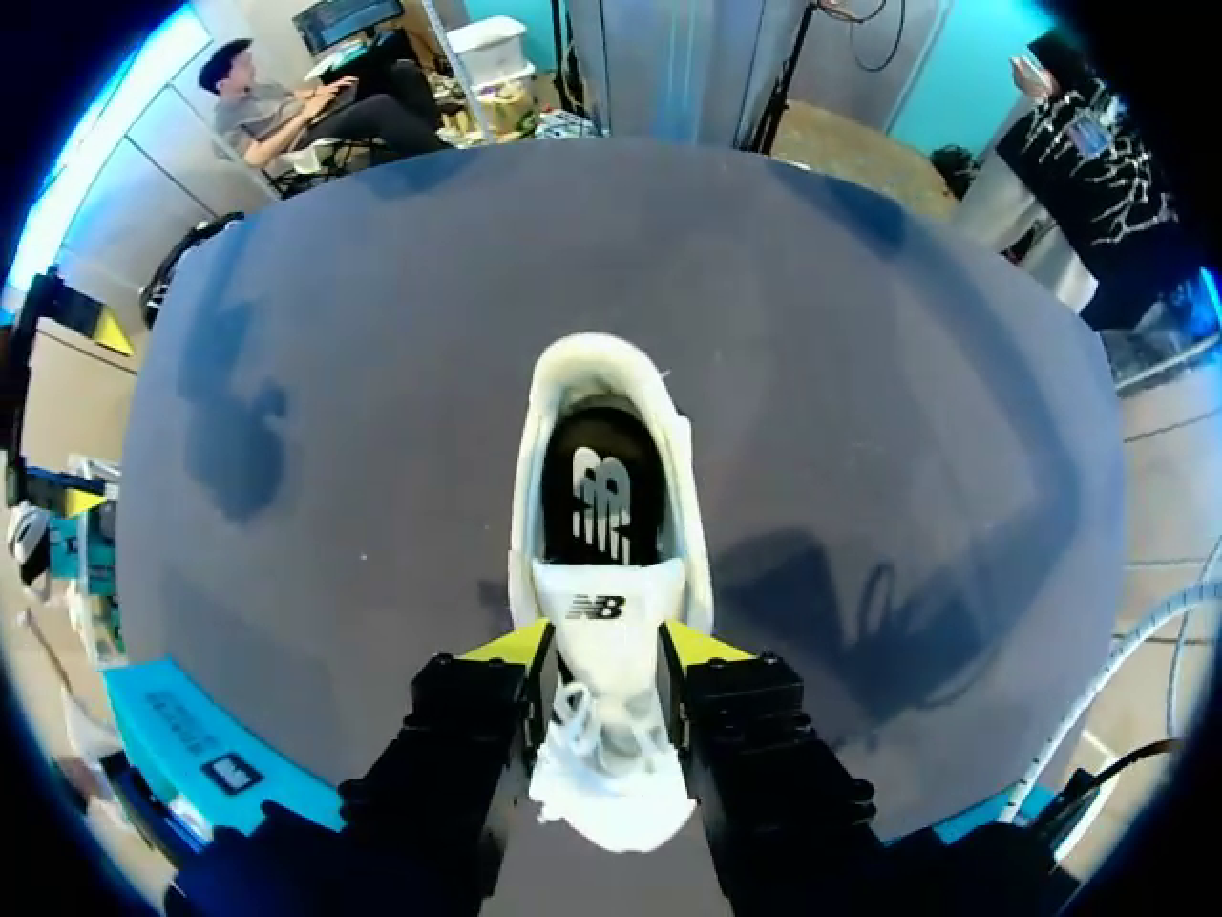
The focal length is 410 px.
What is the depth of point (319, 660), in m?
0.237
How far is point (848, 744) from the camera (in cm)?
20.8
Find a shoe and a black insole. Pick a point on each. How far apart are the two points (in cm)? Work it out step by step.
Shoe: at (608, 554), depth ≈ 20.4 cm
Black insole: at (604, 476), depth ≈ 20.3 cm
Offset across the image ≈ 4.0 cm
Depth offset = 20.4 - 20.3 = 0.1 cm
Distance = sqrt(offset across the image^2 + depth offset^2) = sqrt(4.0^2 + 0.1^2) = 4.0 cm
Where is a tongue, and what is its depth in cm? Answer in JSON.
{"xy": [604, 610], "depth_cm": 14.0}
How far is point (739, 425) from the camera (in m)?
0.247
